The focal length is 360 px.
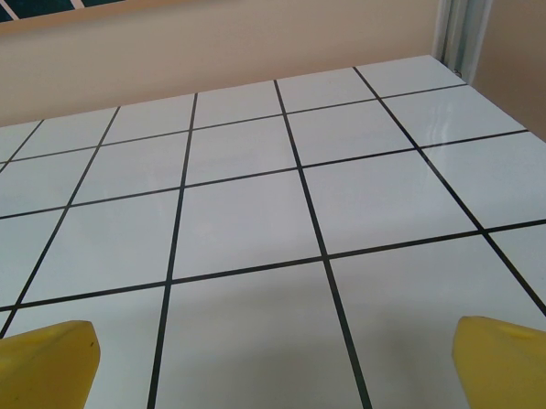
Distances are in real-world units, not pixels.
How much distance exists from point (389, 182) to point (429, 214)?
42 millimetres

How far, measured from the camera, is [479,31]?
42.5 cm

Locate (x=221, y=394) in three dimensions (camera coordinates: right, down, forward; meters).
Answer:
(-0.025, 0.091, 0.171)

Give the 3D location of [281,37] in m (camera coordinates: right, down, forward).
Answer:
(0.011, -0.204, 0.441)

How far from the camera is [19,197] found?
32.4 centimetres

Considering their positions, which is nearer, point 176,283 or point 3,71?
point 176,283

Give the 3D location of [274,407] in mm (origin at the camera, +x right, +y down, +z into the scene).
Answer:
(1, 93, 164)

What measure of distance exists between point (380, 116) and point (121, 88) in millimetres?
320

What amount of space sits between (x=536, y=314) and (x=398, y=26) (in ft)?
1.268

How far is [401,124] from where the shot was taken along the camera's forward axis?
1.102 ft

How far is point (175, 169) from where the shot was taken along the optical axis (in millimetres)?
326

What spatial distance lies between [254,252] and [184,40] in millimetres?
312

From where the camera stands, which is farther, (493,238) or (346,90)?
(346,90)

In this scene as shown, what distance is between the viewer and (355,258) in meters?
0.223

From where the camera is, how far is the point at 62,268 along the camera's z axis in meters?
0.248

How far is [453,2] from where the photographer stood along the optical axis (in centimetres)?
42.8

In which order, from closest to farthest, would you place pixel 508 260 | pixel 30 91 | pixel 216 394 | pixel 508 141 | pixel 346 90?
pixel 216 394 → pixel 508 260 → pixel 508 141 → pixel 346 90 → pixel 30 91

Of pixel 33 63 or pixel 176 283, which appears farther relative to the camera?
pixel 33 63

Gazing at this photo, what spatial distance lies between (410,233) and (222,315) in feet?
0.421

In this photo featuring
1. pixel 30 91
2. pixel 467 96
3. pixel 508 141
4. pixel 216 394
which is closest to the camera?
pixel 216 394

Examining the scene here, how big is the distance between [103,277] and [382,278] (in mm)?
177

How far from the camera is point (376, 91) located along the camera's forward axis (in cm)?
39.5

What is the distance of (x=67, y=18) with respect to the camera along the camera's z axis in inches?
15.72
